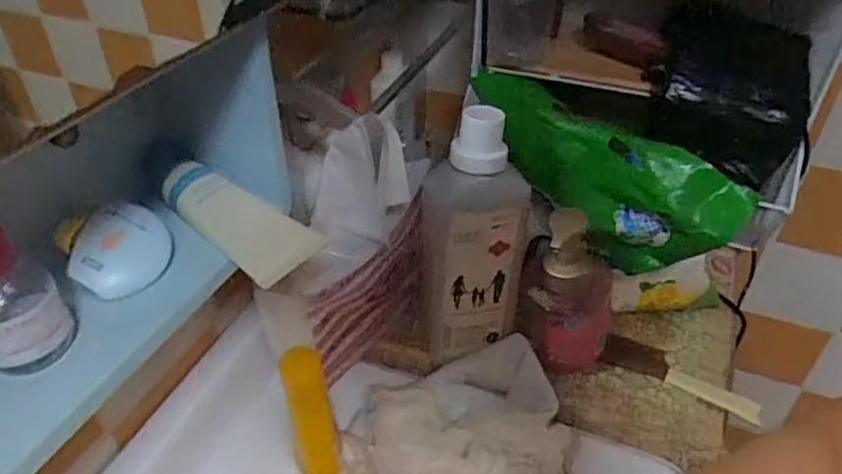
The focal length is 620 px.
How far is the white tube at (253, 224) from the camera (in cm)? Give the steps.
Edges: (162, 182), (300, 265)
Real span ≈ 11.7 cm
Apparent span = √((300 − 162)² + (265 − 182)²) = 161 px
Distance from the camera = focal length × real span / apparent span = 620 × 11.7 / 161 = 45.1 cm
